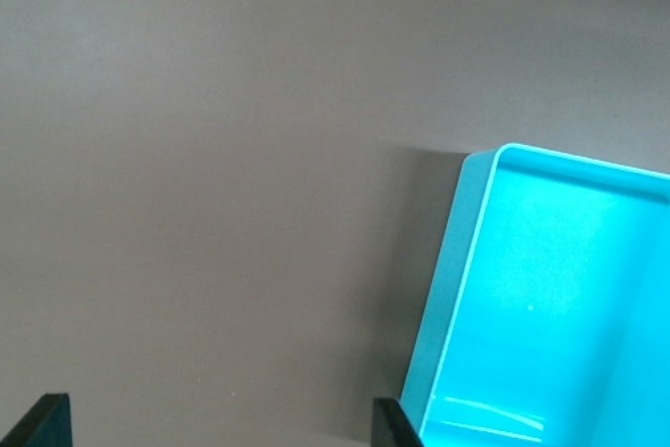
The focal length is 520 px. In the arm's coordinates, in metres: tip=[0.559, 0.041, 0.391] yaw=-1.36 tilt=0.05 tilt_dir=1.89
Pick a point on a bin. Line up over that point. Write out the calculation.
Bin: pixel (435, 311)
Going straight down, the gripper lands at: (263, 232)
Error right in the image ≈ 0.174 m
Error up in the image ≈ -0.078 m
Image right, in the arm's axes = (cos(yaw), sin(yaw)) = (cos(-1.36), sin(-1.36)) = (0.209, -0.978)
Image up, in the arm's axes = (-sin(yaw), cos(yaw)) = (0.978, 0.209)
Move = error right × image right + error up × image up = 0.174 × (0.209, -0.978) + (-0.078) × (0.978, 0.209) = (-0.040, -0.186) m
New position = tip + move = (0.559, 0.041) + (-0.040, -0.186) = (0.519, -0.145) m
Length of the move = √((-0.040)² + (-0.186)²) = 0.190 m
Already lined up (within 0.02 m)? 0.190 ≥ 0.02, so no
